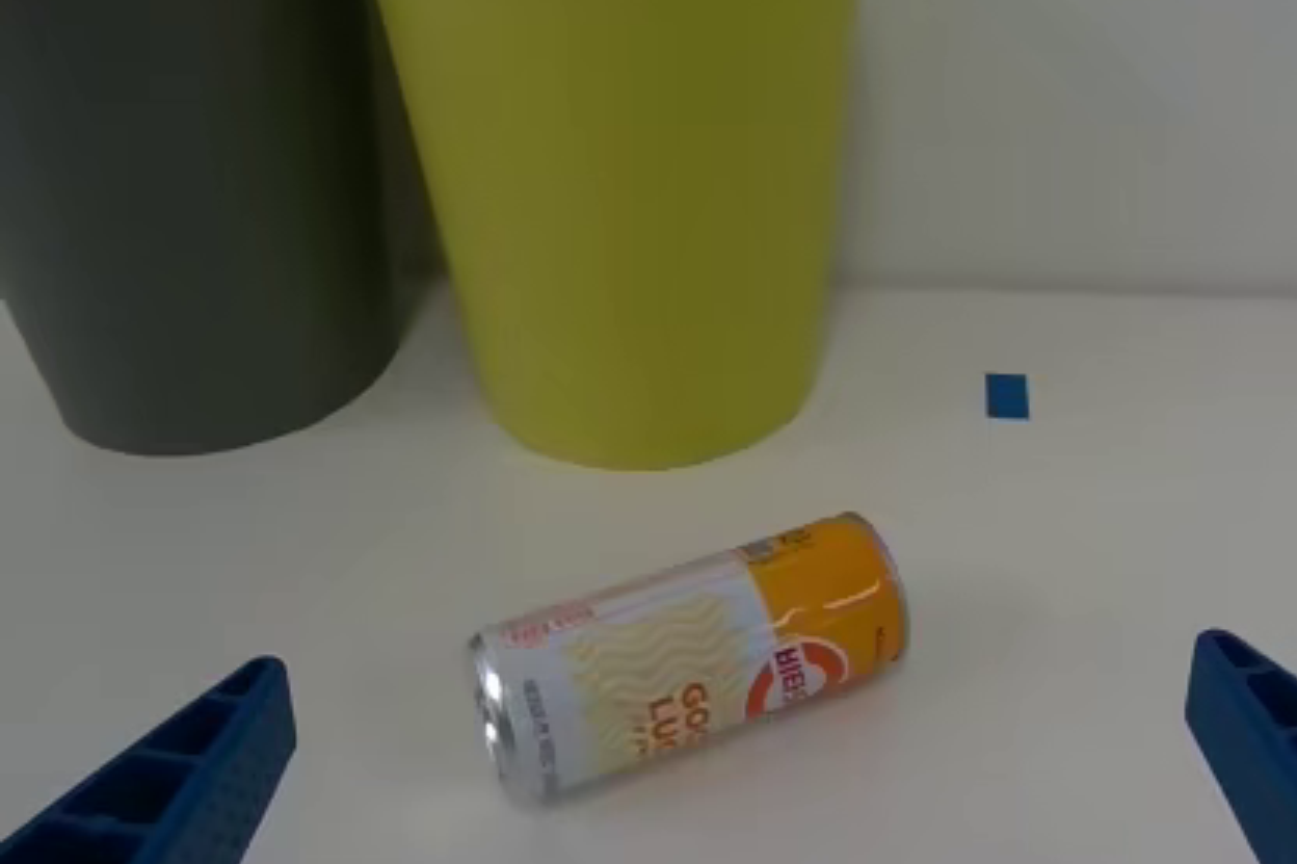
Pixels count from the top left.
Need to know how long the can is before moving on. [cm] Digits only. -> 13.4
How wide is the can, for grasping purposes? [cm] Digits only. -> 5.3
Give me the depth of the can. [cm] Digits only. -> 36.7
